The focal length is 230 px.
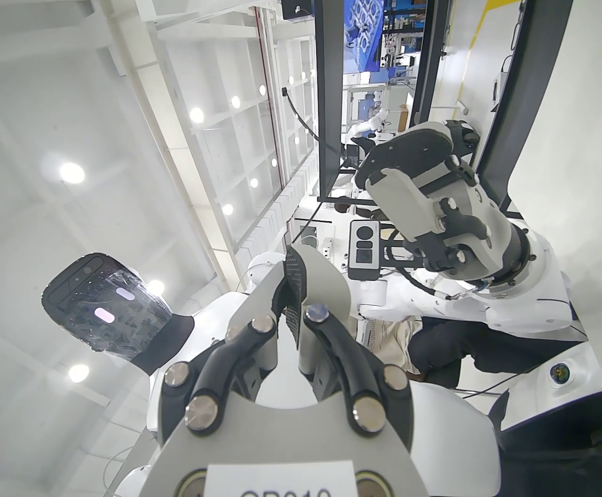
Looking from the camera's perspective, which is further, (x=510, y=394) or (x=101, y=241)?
(x=101, y=241)

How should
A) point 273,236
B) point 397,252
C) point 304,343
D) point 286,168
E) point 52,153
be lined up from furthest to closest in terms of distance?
point 286,168 > point 273,236 > point 52,153 > point 397,252 > point 304,343

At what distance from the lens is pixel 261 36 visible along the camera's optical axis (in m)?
3.34

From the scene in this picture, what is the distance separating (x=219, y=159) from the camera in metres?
3.31

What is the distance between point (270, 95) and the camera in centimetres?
379.7

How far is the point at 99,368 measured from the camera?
98.81 inches

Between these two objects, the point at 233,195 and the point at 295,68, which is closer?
the point at 233,195

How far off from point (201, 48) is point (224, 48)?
433mm

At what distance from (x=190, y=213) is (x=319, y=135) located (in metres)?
2.56

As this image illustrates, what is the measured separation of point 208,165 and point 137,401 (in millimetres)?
3351

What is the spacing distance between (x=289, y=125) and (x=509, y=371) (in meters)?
4.66

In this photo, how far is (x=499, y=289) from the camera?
18.5cm

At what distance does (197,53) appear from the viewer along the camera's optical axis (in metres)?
2.73

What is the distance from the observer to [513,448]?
45.5 centimetres

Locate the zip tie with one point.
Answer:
(300, 118)

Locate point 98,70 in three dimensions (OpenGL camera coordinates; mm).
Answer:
(-1926, 1683, -2043)

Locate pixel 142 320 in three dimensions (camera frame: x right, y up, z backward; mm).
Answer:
(-281, -149, -411)

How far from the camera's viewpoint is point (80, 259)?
1.253ft
